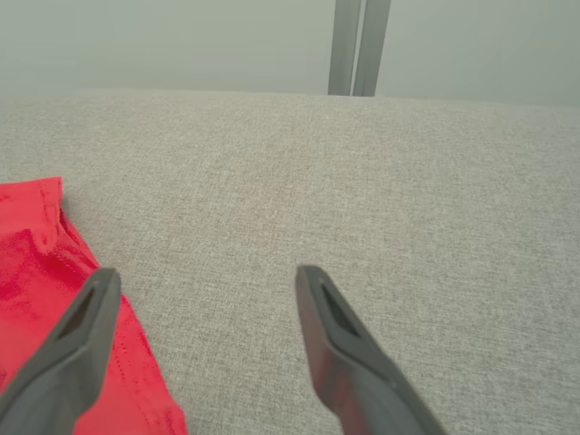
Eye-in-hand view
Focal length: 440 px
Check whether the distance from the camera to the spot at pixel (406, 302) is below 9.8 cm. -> no
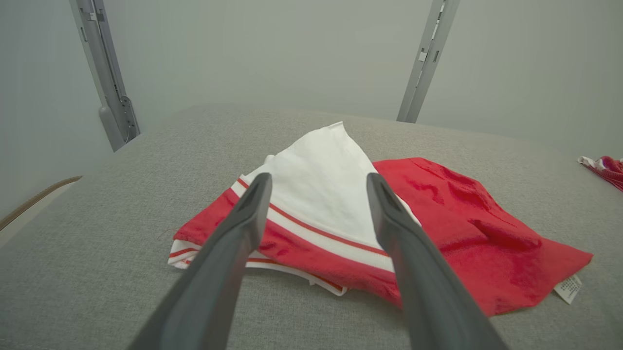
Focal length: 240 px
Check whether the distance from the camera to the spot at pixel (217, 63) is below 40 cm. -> no
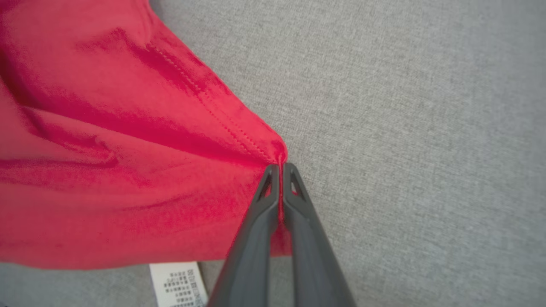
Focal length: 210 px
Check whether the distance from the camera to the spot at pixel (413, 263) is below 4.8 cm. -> no
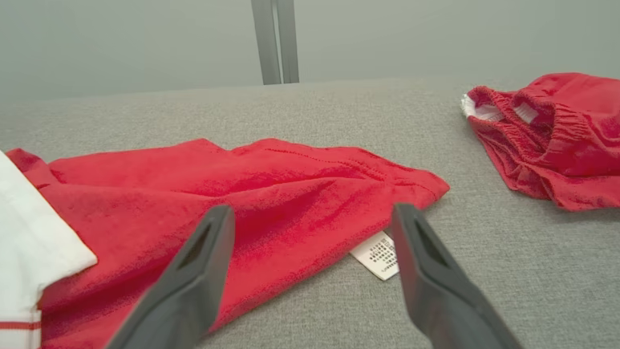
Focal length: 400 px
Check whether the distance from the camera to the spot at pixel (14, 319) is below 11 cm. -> no
